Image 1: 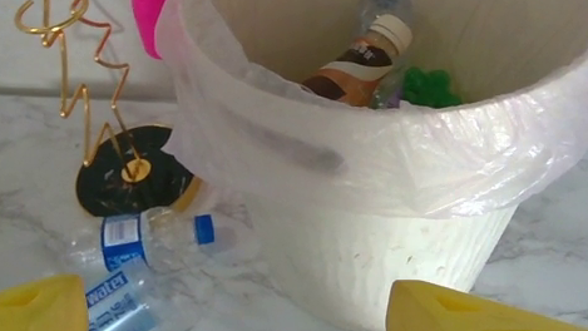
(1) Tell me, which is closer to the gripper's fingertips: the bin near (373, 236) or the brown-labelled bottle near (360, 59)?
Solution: the bin
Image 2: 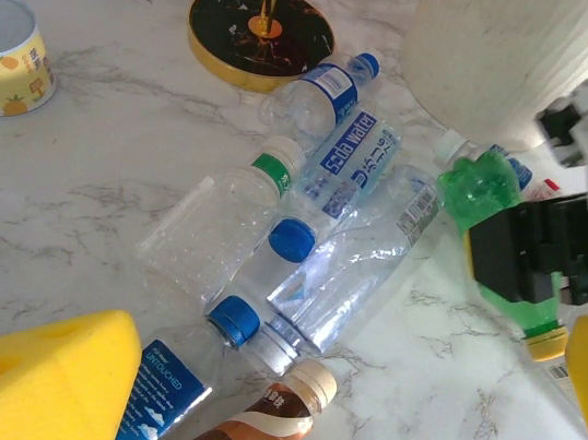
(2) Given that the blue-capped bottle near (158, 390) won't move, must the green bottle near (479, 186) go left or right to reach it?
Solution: left
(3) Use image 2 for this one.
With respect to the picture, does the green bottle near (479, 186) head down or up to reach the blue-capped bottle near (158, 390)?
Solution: down
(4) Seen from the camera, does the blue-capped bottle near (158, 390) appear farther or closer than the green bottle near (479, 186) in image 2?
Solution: closer
